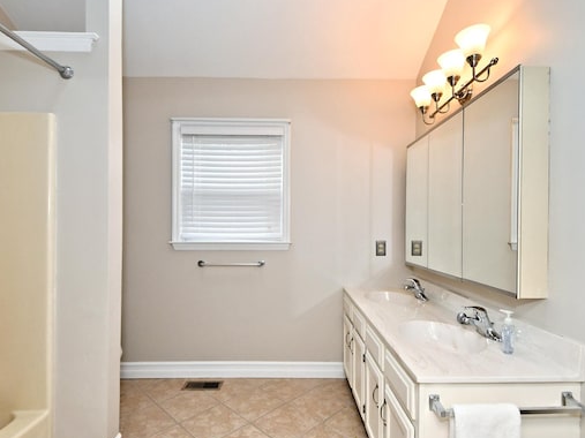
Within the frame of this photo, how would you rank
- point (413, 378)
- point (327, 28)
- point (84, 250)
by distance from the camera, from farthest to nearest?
point (327, 28)
point (84, 250)
point (413, 378)

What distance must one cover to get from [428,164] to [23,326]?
2.54 meters

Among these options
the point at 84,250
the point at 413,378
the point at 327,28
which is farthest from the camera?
the point at 327,28

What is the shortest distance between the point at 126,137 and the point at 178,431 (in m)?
2.17

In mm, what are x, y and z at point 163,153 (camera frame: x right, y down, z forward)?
(-1074, -538, 2453)

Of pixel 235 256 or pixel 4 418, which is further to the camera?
pixel 235 256

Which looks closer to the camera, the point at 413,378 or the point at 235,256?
the point at 413,378

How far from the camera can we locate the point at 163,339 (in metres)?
2.46

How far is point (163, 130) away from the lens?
2.45m

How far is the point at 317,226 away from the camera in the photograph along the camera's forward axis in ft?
8.45

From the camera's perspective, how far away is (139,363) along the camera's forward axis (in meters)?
2.44

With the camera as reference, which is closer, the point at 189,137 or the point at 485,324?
the point at 485,324

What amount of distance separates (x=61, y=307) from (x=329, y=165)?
2052mm

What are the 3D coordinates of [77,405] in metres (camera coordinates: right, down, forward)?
(-1.09, 0.94, 1.46)

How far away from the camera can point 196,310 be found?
8.19 ft

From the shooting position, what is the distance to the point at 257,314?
8.35 ft

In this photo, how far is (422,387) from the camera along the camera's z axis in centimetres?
114

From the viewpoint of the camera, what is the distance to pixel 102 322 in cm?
148

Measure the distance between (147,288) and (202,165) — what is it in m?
1.12

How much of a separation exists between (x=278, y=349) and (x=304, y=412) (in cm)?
56

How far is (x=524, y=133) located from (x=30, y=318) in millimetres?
2393

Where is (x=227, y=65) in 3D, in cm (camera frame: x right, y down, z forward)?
(-53, -124, 244)

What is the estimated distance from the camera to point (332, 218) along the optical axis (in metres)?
2.59
